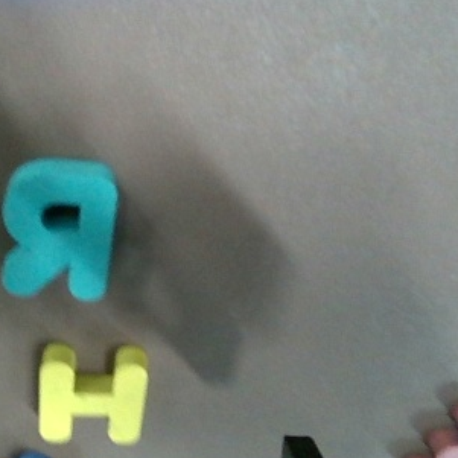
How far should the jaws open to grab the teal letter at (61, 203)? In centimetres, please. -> 2.5 cm
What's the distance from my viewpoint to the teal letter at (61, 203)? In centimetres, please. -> 13.4 cm
